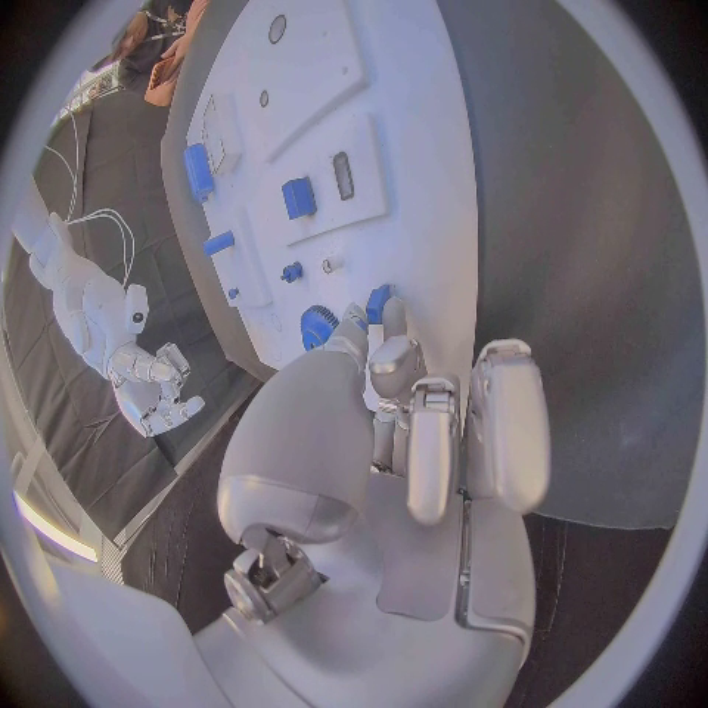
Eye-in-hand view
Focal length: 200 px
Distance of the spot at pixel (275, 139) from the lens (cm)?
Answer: 11.7 centimeters
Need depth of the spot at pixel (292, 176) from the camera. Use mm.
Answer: 129 millimeters
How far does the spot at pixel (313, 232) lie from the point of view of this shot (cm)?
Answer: 14.3 centimeters
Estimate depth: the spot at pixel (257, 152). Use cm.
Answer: 13.6 centimeters
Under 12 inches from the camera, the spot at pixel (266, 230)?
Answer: yes
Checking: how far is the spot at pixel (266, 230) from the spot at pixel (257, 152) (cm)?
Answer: 6.4 centimeters
